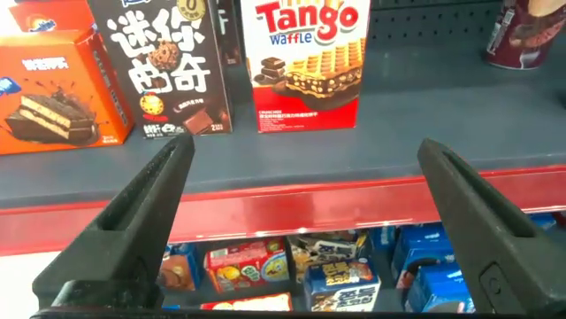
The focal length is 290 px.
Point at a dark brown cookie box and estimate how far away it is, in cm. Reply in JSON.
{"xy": [167, 71], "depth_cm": 23.5}
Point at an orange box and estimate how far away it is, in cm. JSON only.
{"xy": [49, 89], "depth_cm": 24.2}
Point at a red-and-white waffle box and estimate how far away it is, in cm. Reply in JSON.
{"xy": [307, 62], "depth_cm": 23.9}
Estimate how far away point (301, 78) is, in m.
0.248
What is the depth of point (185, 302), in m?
0.545
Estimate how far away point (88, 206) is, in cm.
23.3
